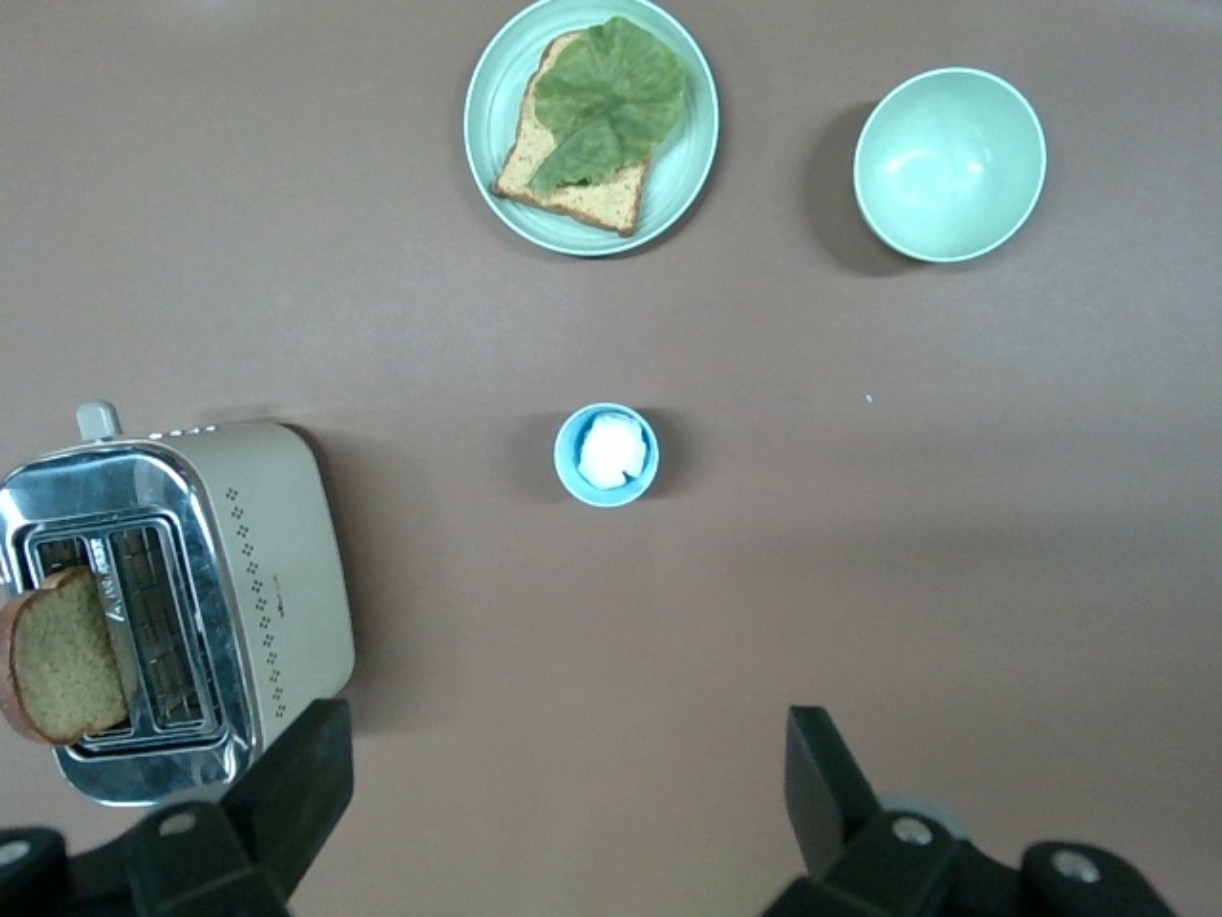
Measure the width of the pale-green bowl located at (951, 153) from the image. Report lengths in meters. 0.135 m
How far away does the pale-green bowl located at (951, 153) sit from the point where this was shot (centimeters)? 56.7 cm
